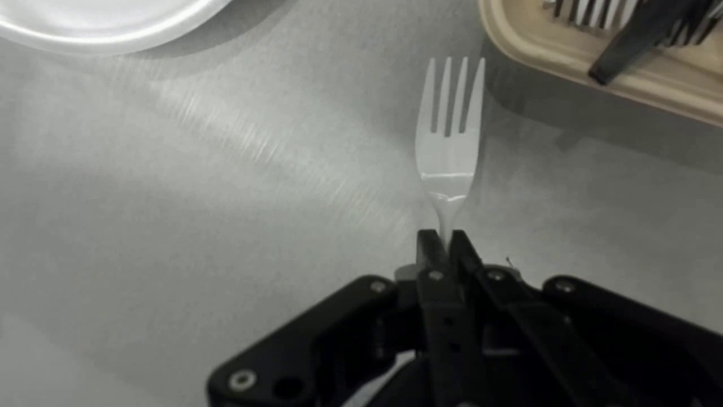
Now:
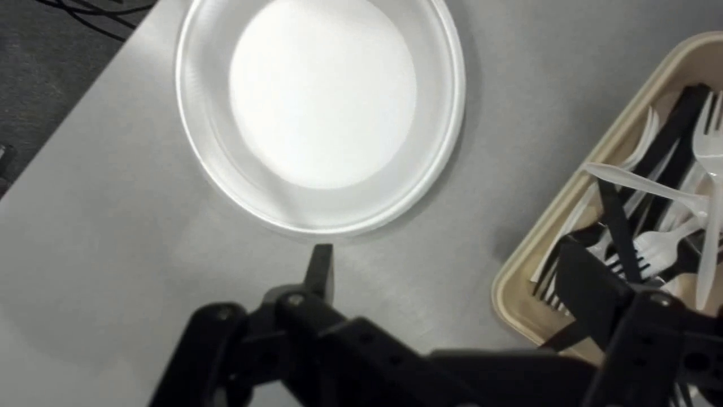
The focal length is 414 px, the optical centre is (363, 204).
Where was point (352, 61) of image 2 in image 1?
out of view
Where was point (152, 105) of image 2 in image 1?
out of view
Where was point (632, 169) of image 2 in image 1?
out of view
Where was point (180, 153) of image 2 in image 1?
out of view
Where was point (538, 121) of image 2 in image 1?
out of view
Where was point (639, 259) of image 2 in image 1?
out of view
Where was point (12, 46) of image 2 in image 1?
out of view
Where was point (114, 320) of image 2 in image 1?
out of view
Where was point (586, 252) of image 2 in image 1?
on the gripper
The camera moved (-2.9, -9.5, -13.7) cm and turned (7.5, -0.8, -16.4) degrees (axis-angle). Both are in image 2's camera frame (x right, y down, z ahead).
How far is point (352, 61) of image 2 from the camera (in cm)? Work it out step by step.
Match in image 1: out of view, so can't triangulate
Estimated depth ≈ 31.8 cm
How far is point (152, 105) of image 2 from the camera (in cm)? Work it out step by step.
Match in image 1: out of view, so can't triangulate
Estimated depth ≈ 35.8 cm
